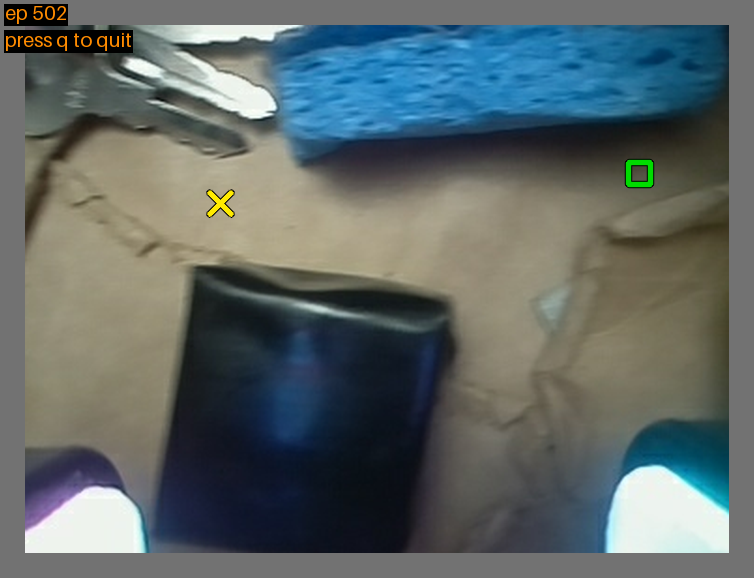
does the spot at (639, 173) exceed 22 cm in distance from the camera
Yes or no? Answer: no
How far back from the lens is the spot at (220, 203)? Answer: 11.5 cm, roughly.
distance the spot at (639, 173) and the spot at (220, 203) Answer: About 7.7 cm.
